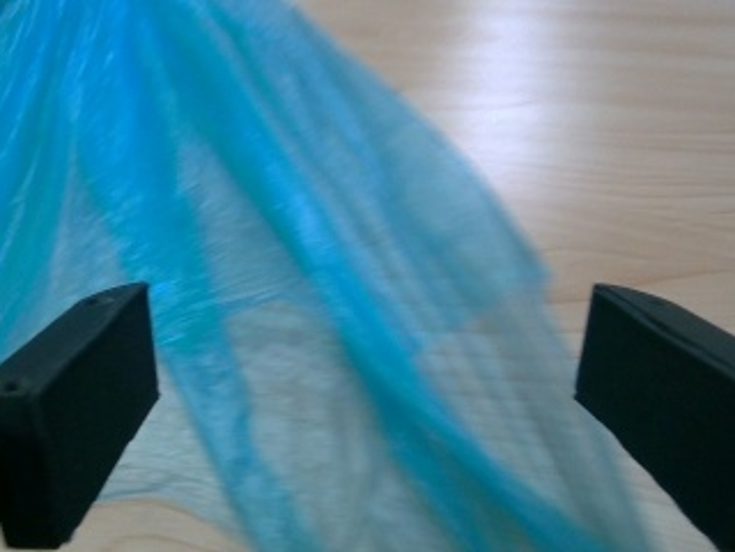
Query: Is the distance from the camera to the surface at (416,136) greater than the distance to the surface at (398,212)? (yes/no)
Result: yes
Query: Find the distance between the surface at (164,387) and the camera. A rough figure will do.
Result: 15 cm
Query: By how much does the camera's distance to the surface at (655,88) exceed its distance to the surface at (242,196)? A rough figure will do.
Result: 5 cm
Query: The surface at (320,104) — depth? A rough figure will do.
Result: 25 cm
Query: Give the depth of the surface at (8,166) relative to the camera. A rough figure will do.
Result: 22 cm
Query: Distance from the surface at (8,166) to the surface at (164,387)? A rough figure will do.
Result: 15 cm
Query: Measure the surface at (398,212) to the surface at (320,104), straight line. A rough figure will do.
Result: 9 cm
